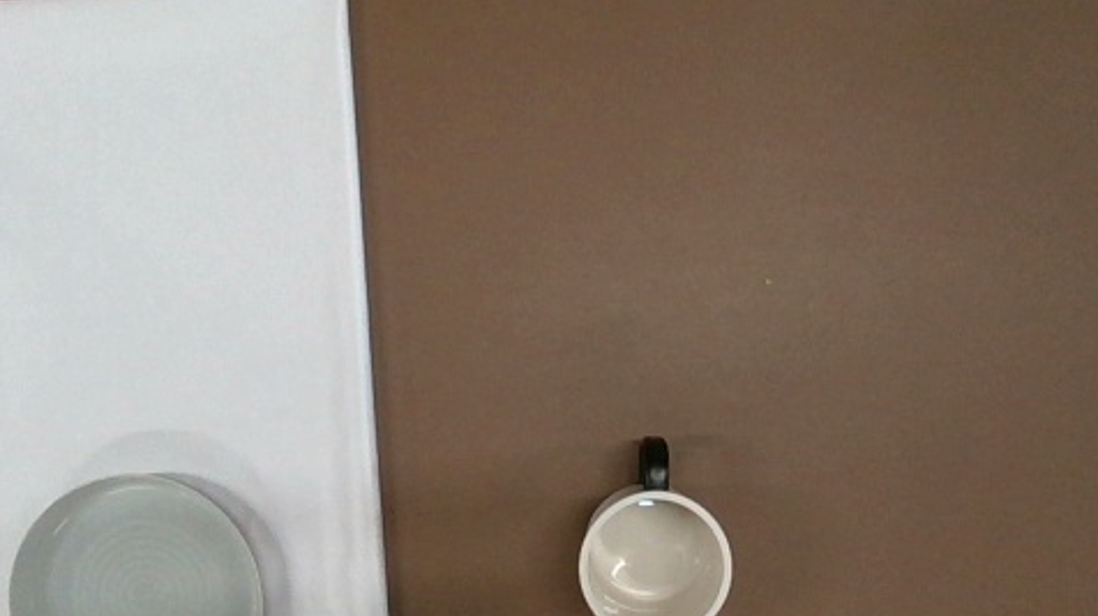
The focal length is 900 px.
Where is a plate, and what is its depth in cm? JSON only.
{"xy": [134, 582], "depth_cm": 64.8}
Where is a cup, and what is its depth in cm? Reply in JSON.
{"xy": [658, 554], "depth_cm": 62.9}
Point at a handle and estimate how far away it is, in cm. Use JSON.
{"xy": [651, 448], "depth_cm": 61.1}
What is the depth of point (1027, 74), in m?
0.608
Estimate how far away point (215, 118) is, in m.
0.630
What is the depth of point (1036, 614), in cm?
62.7
